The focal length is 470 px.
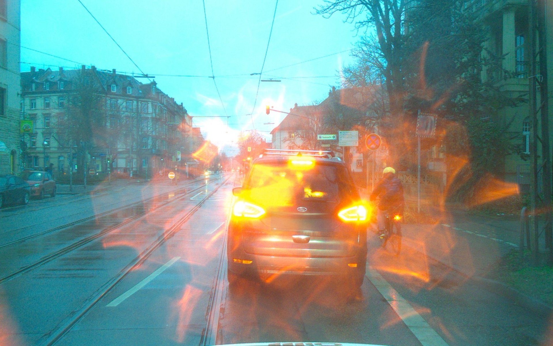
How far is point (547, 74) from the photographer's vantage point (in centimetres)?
699

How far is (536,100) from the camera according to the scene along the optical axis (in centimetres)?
696

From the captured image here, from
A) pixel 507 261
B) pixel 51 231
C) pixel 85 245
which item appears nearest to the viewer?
pixel 507 261

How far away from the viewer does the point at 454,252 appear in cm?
938

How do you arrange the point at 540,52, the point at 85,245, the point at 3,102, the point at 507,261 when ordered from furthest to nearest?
the point at 3,102, the point at 85,245, the point at 507,261, the point at 540,52

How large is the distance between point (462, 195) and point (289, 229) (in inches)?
537

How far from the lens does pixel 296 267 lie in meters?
5.43

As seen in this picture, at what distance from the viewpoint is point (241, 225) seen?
552cm

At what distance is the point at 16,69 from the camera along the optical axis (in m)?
36.5

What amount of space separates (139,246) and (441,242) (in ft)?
21.9

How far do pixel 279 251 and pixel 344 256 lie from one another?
2.57 feet

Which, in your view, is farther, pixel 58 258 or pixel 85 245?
pixel 85 245

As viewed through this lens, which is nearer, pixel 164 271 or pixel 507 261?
pixel 164 271

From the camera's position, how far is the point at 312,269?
5.40 metres

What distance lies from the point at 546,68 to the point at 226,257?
5.50 meters

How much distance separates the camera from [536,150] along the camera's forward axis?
6.94 m

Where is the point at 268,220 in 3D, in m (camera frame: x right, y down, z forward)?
(-0.14, 0.57, 5.51)

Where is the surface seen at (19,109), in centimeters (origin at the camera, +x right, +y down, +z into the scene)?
(-2089, -464, 3712)

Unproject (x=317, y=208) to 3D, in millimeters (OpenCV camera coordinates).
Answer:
(432, 438, 5512)

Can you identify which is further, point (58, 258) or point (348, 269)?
point (58, 258)

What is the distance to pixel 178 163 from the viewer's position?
4723 cm

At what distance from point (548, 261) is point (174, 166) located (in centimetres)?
4281

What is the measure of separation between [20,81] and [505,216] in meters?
36.4
